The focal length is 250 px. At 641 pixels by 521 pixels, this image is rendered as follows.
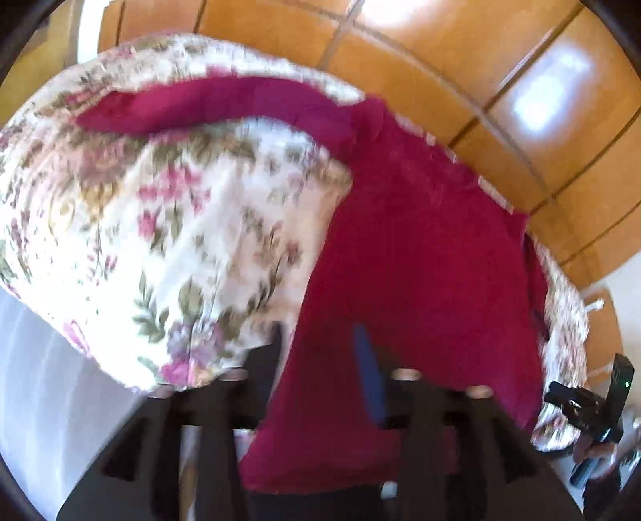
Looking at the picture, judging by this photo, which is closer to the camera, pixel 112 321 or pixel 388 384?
pixel 388 384

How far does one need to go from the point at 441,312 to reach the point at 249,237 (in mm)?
173

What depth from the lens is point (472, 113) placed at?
44.4 cm

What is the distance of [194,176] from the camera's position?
16.2cm

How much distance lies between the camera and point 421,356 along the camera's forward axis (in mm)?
178

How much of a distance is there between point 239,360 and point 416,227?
0.202 metres

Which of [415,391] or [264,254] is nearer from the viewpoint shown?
[415,391]

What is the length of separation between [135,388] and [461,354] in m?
0.272

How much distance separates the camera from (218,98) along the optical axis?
0.193m

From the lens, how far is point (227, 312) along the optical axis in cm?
14.0

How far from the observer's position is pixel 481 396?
60 millimetres

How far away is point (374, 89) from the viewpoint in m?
0.477

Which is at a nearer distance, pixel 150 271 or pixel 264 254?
pixel 150 271

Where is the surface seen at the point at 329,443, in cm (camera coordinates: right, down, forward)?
(0.7, 11.7, 13.6)

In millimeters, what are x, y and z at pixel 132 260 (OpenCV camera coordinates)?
(-119, -5, 124)

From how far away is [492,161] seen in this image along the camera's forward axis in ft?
1.718

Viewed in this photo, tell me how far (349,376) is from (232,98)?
27.6 cm

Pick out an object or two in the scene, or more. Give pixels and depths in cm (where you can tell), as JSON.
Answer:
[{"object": "orange tiled floor", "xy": [501, 72]}, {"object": "dark red long-sleeved garment", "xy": [421, 249], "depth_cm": 22.4}, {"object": "floral bedspread", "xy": [168, 225], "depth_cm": 14.0}]
